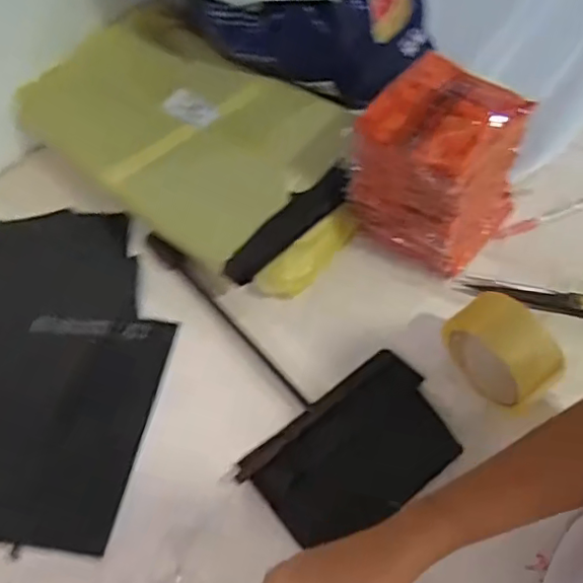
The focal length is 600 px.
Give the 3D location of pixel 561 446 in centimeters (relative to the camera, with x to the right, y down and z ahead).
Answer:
(18.0, 10.3, 38.7)

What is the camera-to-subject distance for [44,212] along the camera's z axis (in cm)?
77.8

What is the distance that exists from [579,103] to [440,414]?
69.1 cm

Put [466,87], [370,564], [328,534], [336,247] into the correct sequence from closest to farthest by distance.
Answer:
1. [370,564]
2. [328,534]
3. [466,87]
4. [336,247]

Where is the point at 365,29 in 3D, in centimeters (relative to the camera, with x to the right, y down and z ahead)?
(8.6, -30.1, 68.7)

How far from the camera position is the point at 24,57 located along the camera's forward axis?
1264 mm

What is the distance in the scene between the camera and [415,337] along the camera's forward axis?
612mm

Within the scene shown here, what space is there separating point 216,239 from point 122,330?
13.7cm

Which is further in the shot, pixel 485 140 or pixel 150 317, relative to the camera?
pixel 150 317

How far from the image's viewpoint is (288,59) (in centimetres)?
72.2

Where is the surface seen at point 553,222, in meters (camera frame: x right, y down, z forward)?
(0.294, -0.078, 0.653)

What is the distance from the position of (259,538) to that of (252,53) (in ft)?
1.759

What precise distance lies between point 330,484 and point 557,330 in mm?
270

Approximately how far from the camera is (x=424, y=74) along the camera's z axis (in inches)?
22.82

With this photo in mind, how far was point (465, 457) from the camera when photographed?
0.518 meters

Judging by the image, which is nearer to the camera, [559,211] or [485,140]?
[485,140]

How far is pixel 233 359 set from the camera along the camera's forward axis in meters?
0.613

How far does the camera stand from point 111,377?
70.4 centimetres

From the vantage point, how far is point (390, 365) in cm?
58.1

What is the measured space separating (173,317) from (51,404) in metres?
0.163

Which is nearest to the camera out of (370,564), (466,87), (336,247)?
(370,564)

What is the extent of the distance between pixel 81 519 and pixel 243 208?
378 mm

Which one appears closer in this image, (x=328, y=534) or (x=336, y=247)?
(x=328, y=534)
